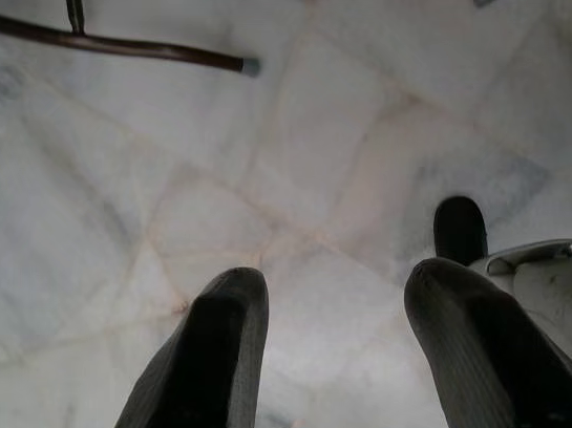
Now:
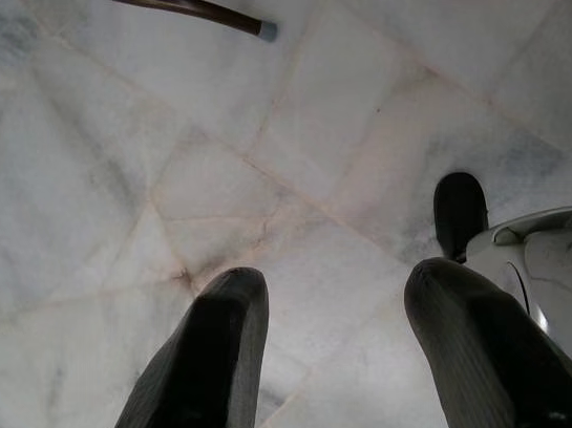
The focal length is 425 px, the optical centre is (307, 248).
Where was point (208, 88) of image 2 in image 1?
[195, 126]
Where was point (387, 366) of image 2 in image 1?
[390, 387]
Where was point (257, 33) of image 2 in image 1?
[240, 70]
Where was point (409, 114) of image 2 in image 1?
[396, 141]
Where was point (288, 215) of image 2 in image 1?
[283, 246]
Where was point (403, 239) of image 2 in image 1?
[398, 264]
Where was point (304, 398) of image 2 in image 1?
[311, 421]
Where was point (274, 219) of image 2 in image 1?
[270, 251]
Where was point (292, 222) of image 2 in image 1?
[287, 253]
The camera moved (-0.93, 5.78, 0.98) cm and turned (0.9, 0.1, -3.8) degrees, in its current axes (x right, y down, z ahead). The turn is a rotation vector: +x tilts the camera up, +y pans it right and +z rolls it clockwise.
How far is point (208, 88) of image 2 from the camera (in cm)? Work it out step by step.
Match in image 1: (195, 126)
Lens distortion: small
With the camera's turn undone = (195, 126) rotated by (-0.9, -0.1, 3.8) degrees = (203, 126)
Parallax in y = 126 - 88 = 38 px
Pixels from centre = 126 - 248 = -122 px
Depth = (focal length * move down - pixels from centre * move ahead) / parallax = (425 * 5.78 - (-122) * 0.98) / 38 = (2456.5 - (-119.56)) / 38 = 2576.06 / 38 = 67.8 cm
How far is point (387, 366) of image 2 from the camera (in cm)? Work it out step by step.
Match in image 1: (390, 387)
Lens distortion: small
With the camera's turn undone = (390, 387) rotated by (-0.9, -0.1, 3.8) degrees = (380, 400)
Parallax in y = 400 - 366 = 34 px
Pixels from centre = 400 - 248 = 152 px
Depth = (focal length * move down - pixels from centre * move ahead) / parallax = (425 * 5.78 - 152 * 0.98) / 34 = (2456.5 - 148.96) / 34 = 2307.54 / 34 = 67.9 cm
